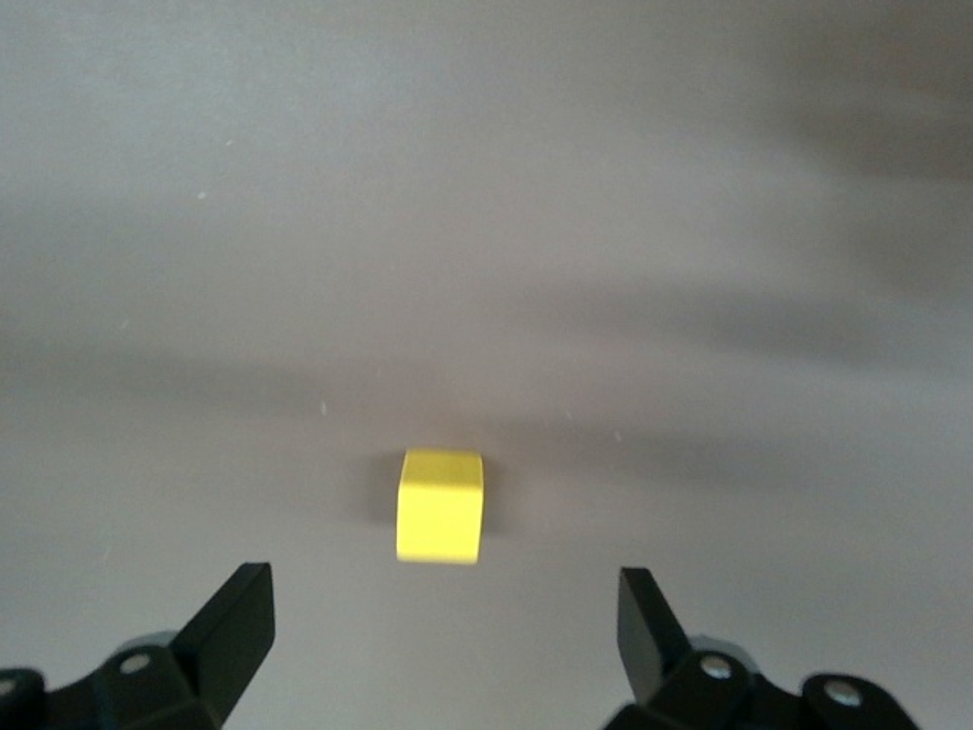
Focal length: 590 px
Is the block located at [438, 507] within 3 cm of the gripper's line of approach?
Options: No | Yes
No
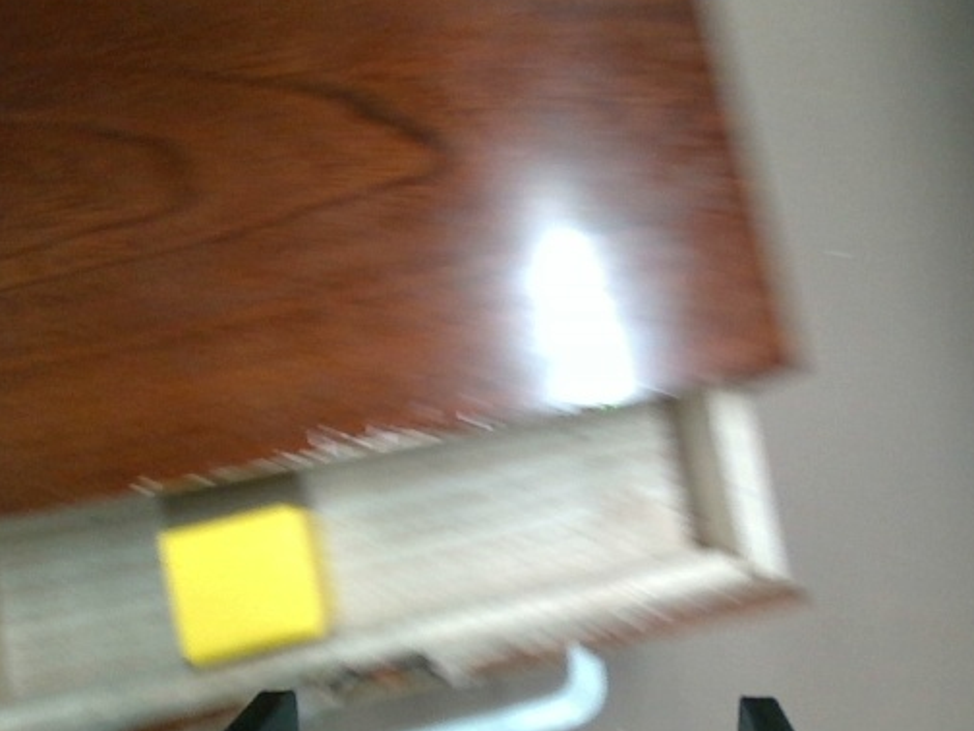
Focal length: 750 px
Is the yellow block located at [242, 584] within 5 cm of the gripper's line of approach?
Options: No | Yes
No
